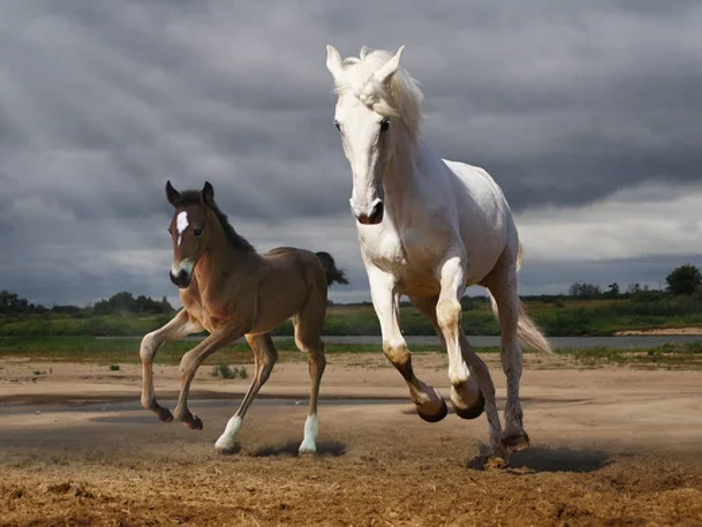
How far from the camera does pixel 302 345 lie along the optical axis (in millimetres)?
11194

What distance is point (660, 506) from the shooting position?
22.1 feet

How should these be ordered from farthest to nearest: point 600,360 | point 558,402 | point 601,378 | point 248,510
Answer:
point 600,360, point 601,378, point 558,402, point 248,510

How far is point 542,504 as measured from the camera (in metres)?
6.67

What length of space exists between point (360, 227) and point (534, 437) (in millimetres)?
4520

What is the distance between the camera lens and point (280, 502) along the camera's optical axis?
725 cm

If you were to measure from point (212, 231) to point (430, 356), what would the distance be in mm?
20489

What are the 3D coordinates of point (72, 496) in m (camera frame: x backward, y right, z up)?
(-7.44, -2.05, -1.71)

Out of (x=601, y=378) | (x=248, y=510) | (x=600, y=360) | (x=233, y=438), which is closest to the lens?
(x=248, y=510)

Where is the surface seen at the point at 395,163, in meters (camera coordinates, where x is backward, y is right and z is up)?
(-7.61, 0.33, 0.75)

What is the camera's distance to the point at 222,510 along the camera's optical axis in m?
6.91

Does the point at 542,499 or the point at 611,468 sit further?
the point at 611,468

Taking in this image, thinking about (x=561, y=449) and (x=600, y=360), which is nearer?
(x=561, y=449)

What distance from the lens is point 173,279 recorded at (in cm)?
1004

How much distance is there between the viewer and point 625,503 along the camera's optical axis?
685 cm

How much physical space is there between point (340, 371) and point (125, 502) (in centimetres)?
1704

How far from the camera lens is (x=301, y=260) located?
1144 centimetres

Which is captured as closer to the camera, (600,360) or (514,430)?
(514,430)

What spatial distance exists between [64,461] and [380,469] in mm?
3029

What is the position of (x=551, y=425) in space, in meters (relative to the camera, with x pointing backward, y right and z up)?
(-12.16, 2.41, -1.94)

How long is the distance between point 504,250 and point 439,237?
190 cm

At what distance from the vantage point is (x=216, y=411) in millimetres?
13687

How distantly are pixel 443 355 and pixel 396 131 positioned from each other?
80.8ft
